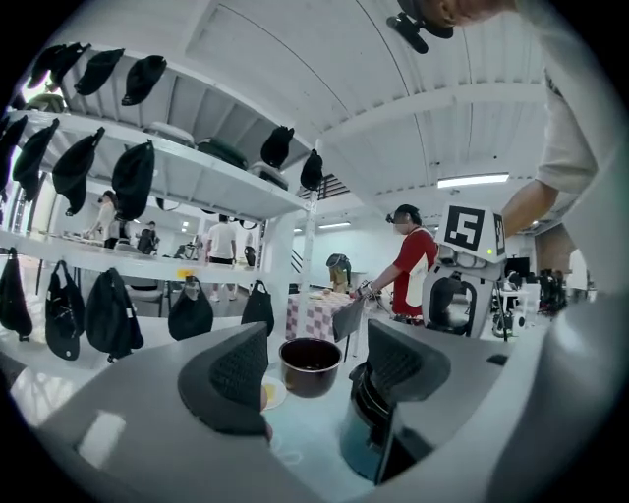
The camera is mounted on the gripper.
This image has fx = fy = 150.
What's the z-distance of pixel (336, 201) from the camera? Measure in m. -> 4.14
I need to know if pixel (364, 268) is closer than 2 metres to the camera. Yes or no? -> No
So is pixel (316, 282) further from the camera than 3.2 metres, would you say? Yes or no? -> Yes
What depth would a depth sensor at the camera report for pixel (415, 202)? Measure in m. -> 3.29
